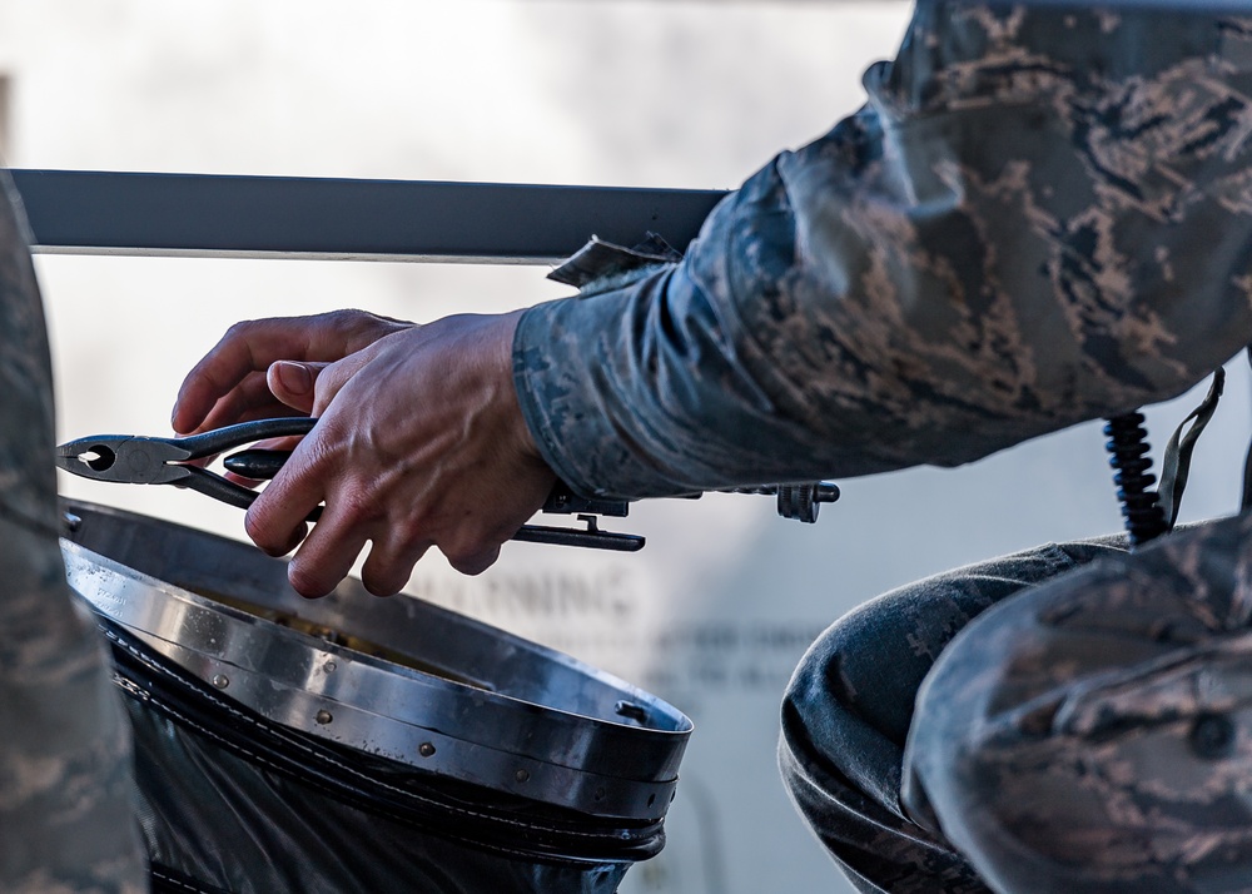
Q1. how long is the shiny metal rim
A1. Around 10.0 inches

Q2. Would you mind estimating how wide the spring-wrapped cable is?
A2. Around 0.6 inches

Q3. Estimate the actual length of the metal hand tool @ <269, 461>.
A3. Around 11.8 inches

